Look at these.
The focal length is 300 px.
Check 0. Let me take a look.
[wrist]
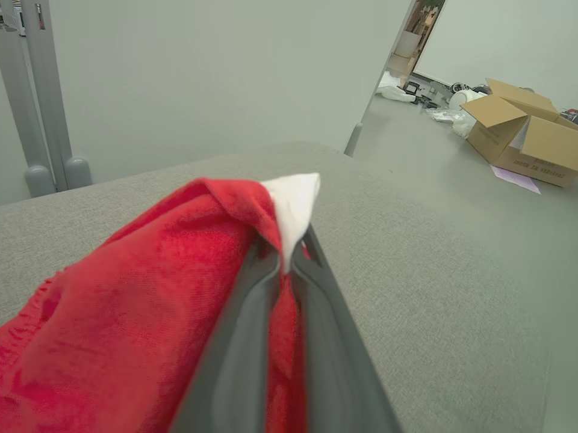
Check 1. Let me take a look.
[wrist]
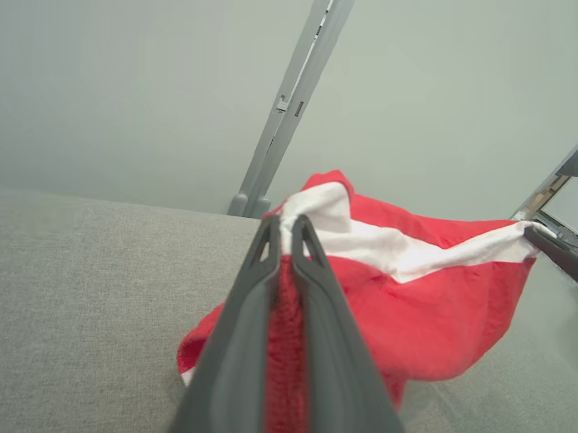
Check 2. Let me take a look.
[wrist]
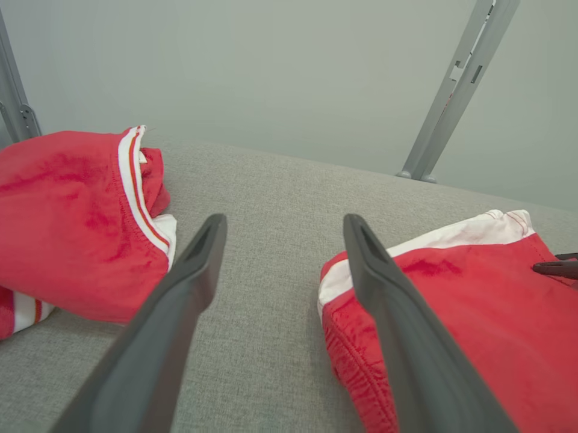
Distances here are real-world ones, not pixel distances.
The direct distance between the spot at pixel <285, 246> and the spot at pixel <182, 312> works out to 20.1cm.
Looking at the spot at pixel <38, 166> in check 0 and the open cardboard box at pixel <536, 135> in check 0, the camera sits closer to the spot at pixel <38, 166> in check 0.
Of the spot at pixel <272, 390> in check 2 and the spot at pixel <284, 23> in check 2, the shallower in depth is the spot at pixel <272, 390> in check 2.
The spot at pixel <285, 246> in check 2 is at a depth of 26.9cm.
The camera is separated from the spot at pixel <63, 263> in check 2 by 16.6cm.
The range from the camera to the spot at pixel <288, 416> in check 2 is 17.1cm.
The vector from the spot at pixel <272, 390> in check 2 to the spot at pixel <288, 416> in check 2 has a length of 1.6cm.
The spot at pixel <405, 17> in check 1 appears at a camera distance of 59.4cm.
